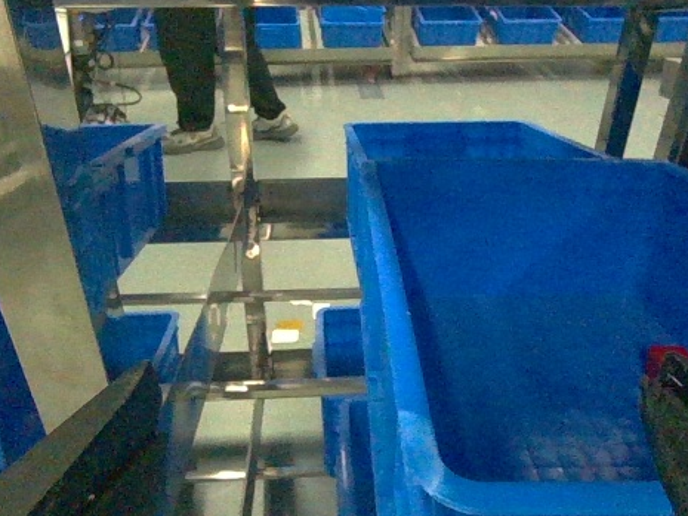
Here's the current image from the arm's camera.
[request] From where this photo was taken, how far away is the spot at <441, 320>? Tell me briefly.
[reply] About 63.2 centimeters from the camera.
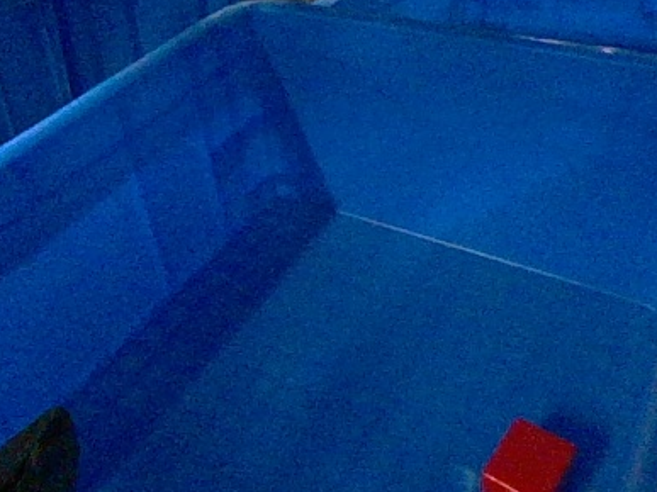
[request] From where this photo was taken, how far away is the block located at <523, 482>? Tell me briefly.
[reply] About 30.8 centimeters from the camera.
